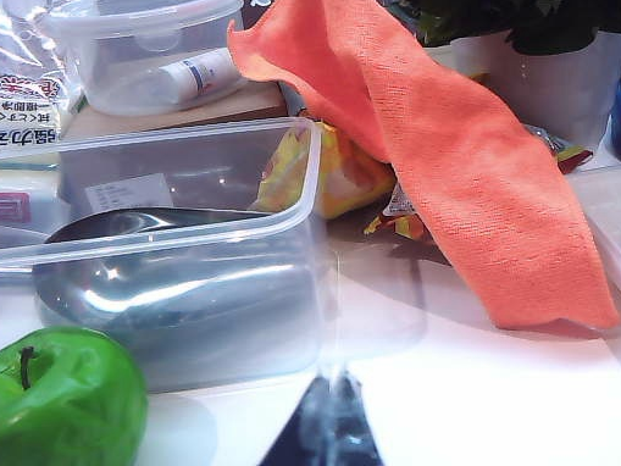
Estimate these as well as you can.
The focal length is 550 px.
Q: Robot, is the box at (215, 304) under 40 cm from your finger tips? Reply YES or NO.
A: YES
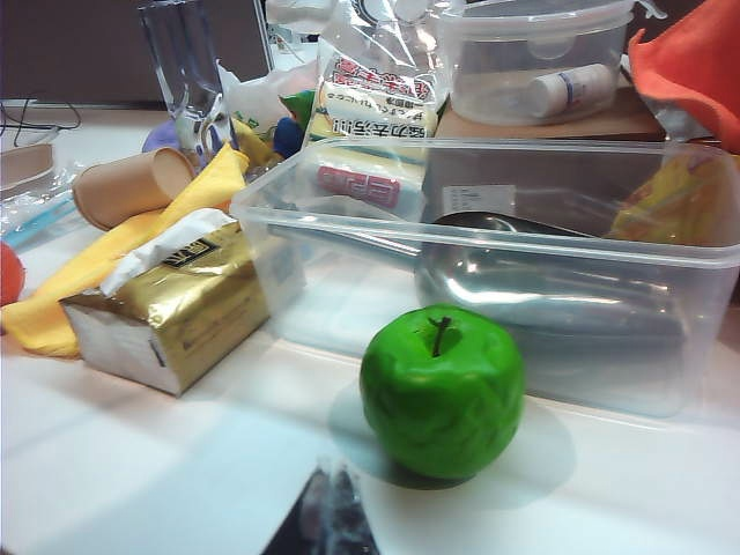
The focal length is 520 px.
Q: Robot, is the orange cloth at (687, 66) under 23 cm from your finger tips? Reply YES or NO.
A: NO
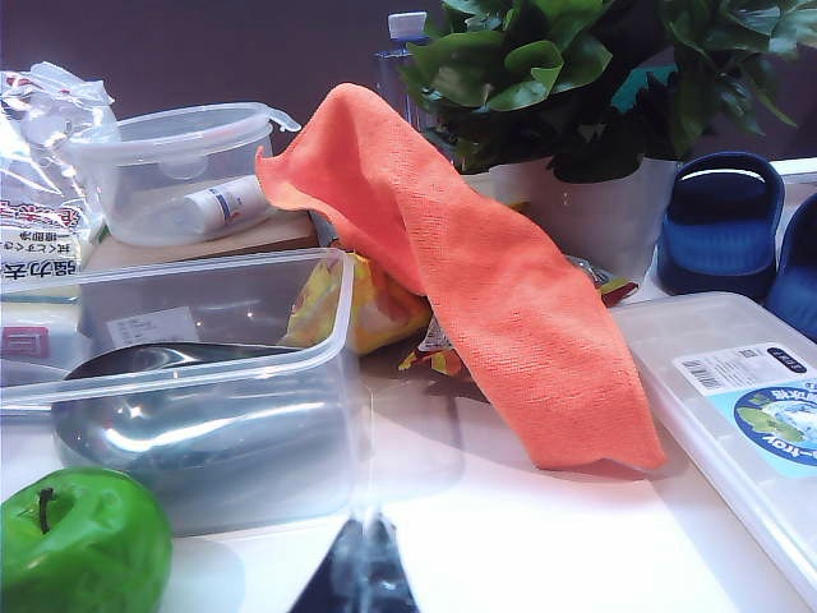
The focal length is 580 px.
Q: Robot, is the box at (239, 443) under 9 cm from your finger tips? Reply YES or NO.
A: NO
